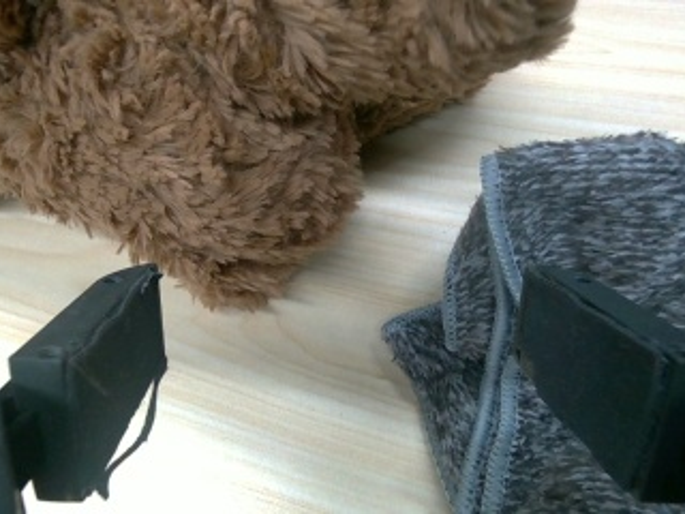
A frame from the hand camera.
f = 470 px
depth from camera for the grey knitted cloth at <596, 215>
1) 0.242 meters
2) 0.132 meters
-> 2) 0.132 meters
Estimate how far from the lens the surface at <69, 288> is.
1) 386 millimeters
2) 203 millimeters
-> 2) 203 millimeters
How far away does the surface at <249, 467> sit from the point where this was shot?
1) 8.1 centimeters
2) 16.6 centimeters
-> 2) 16.6 centimeters
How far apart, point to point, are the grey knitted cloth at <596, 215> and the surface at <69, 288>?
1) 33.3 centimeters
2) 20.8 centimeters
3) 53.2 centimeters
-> 2) 20.8 centimeters
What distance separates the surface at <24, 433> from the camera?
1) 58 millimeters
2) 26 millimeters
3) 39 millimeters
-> 1) 58 millimeters
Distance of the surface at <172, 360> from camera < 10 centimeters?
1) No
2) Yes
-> 1) No
